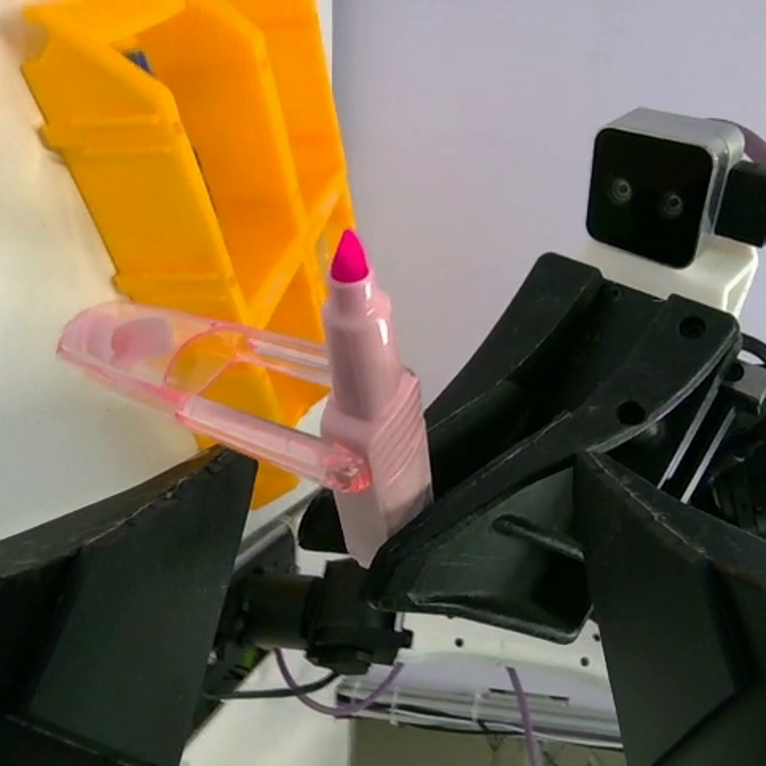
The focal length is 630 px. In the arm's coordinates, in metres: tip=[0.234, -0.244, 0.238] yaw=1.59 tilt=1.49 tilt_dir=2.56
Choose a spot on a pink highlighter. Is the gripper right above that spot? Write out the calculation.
Pink highlighter: pixel (390, 493)
Going straight down, the gripper lands at: (408, 458)
Gap right in the image ≈ -0.025 m
Gap up in the image ≈ -0.006 m
Image right, in the arm's axes = (cos(yaw), sin(yaw)) = (cos(1.59), sin(1.59)) = (-0.019, 1.000)
Image up, in the arm's axes = (-sin(yaw), cos(yaw)) = (-1.000, -0.019)
Move = gap right · image right + gap up · image up = -0.025 · (-0.019, 1.000) + (-0.006) · (-1.000, -0.019) = (0.006, -0.025) m
New position = tip + move = (0.234, -0.244) + (0.006, -0.025) = (0.240, -0.269) m
Distance to move = √(0.006² + (-0.025)²) = 0.026 m
Lined up (within 0.02 m)? 0.026 ≥ 0.02, so no
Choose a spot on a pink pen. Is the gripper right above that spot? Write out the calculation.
Pink pen: pixel (372, 418)
Going straight down, the gripper lands at: (408, 458)
Gap right in the image ≈ -0.032 m
Gap up in the image ≈ 0.009 m
Image right, in the arm's axes = (cos(yaw), sin(yaw)) = (cos(1.59), sin(1.59)) = (-0.019, 1.000)
Image up, in the arm's axes = (-sin(yaw), cos(yaw)) = (-1.000, -0.019)
Move = gap right · image right + gap up · image up = -0.032 · (-0.019, 1.000) + 0.009 · (-1.000, -0.019) = (-0.008, -0.032) m
New position = tip + move = (0.234, -0.244) + (-0.008, -0.032) = (0.226, -0.276) m
Distance to move = √((-0.008)² + (-0.032)²) = 0.033 m
Lined up (within 0.02 m)? 0.033 ≥ 0.02, so no
